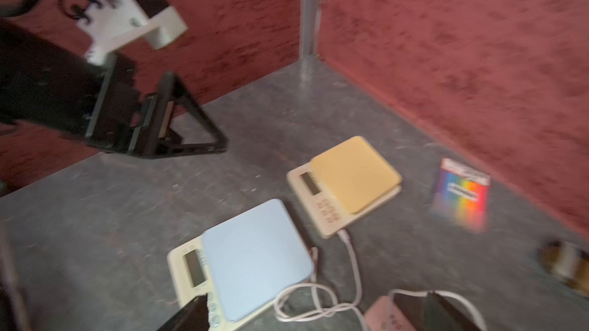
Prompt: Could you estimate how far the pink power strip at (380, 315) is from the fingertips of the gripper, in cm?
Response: 24.4 cm

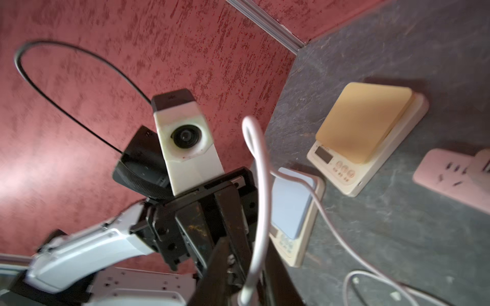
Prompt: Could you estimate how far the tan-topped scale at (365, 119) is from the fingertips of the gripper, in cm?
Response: 30.5 cm

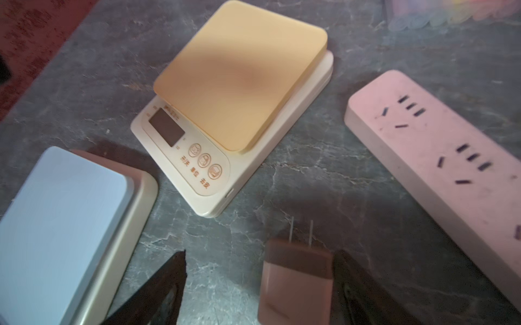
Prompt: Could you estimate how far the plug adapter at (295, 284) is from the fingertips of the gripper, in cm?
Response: 3.1 cm

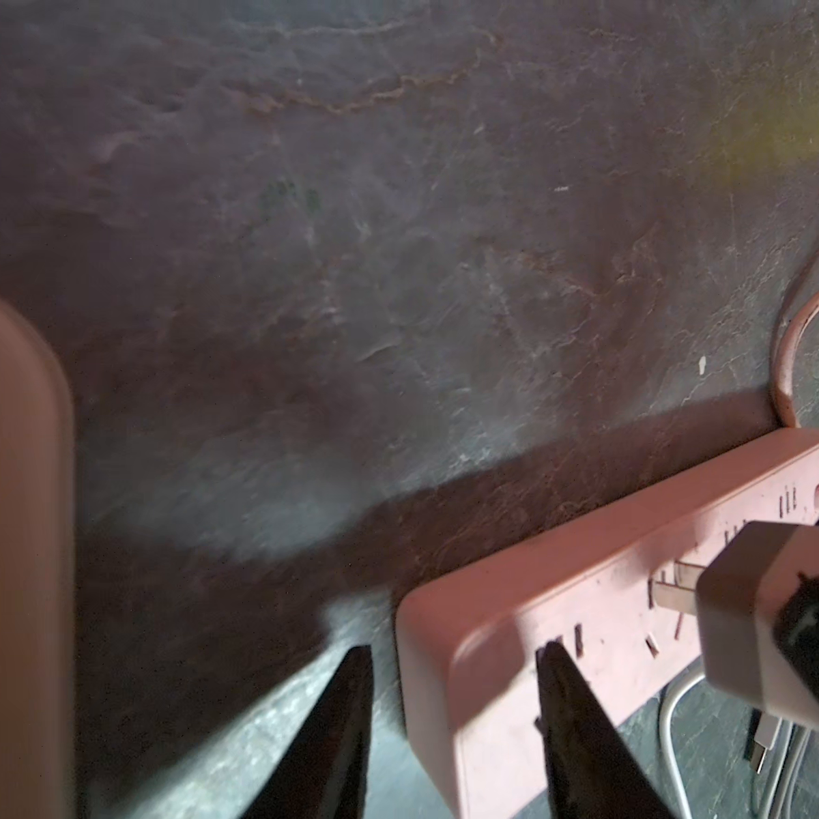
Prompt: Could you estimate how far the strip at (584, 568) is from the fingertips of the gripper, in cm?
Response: 3.8 cm

